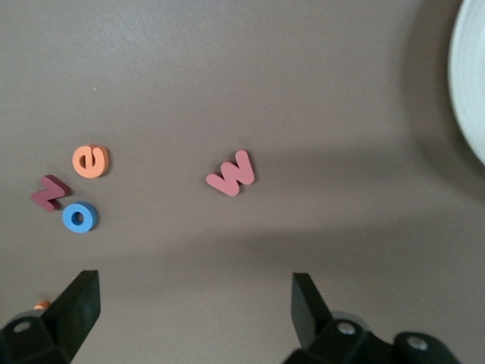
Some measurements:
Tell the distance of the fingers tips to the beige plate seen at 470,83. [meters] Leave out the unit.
0.206

